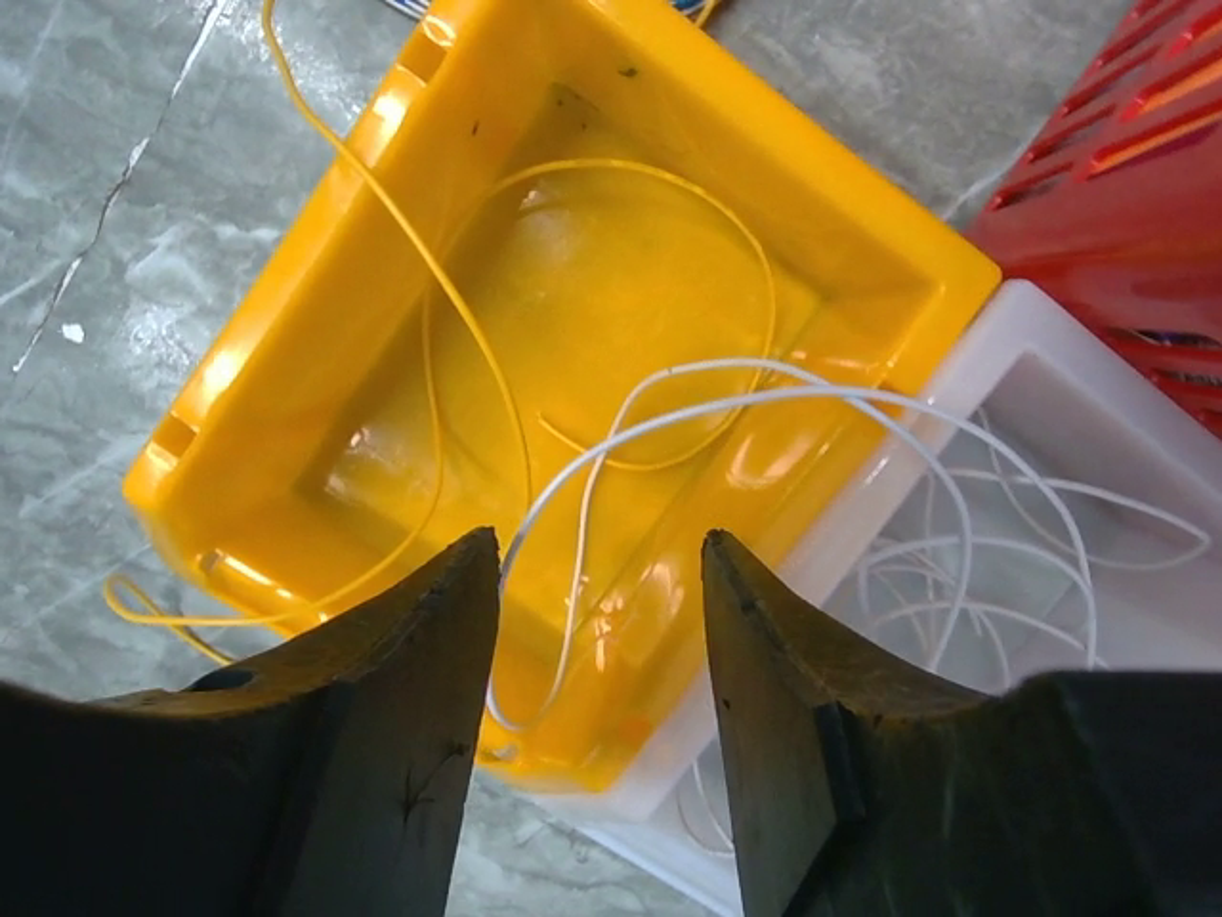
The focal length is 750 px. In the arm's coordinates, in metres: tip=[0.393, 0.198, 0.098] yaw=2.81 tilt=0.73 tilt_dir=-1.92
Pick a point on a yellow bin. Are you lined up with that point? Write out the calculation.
Yellow bin: at (287, 472)
Spot straight below the gripper: (607, 475)
Gap right in the picture ≈ -0.090 m
Gap up in the picture ≈ 0.005 m
Picture right, in the arm's axes = (cos(yaw), sin(yaw)) = (cos(2.81), sin(2.81)) = (-0.946, 0.326)
Picture up, in the arm's axes = (-sin(yaw), cos(yaw)) = (-0.326, -0.946)
Move = gap right × picture right + gap up × picture up = -0.090 × (-0.946, 0.326) + 0.005 × (-0.326, -0.946) = (0.084, -0.034) m
New position = tip + move = (0.393, 0.198) + (0.084, -0.034) = (0.477, 0.164) m
Length of the move = √(0.084² + (-0.034)²) = 0.091 m
Lined up (within 0.02 m)? 0.091 ≥ 0.02, so no
